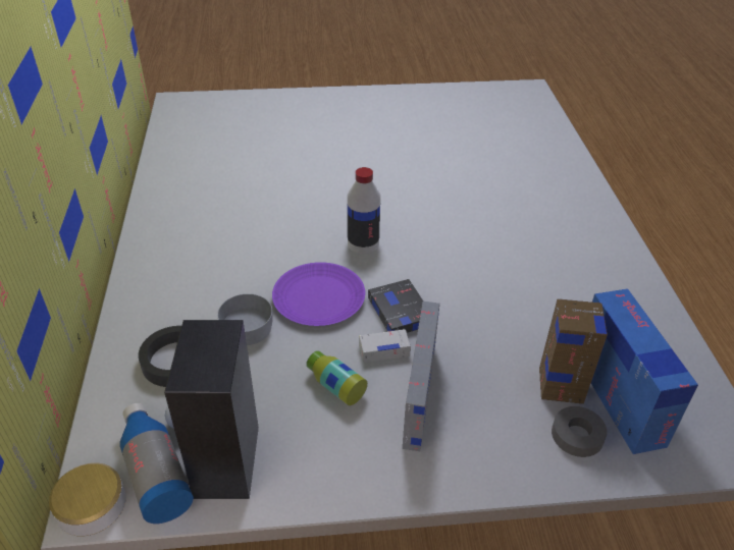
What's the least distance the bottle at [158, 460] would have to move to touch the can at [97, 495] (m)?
Roughly 0.011 m
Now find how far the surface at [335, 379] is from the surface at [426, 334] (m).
Roughly 0.142 m
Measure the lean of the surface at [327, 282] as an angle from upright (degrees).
Roughly 89 deg
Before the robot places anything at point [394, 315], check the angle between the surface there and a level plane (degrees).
Roughly 0 deg
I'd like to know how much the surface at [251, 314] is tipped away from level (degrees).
Roughly 0 deg
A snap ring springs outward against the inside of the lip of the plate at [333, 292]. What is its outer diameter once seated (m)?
Roughly 0.149 m
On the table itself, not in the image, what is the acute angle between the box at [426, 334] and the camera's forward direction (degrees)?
Roughly 9 deg
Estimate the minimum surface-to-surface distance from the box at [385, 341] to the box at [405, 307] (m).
Roughly 0.007 m
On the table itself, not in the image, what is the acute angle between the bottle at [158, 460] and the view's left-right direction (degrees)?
Roughly 62 deg
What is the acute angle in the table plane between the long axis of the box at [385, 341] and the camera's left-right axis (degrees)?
Roughly 11 deg
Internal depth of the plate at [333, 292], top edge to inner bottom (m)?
Roughly 0.010 m
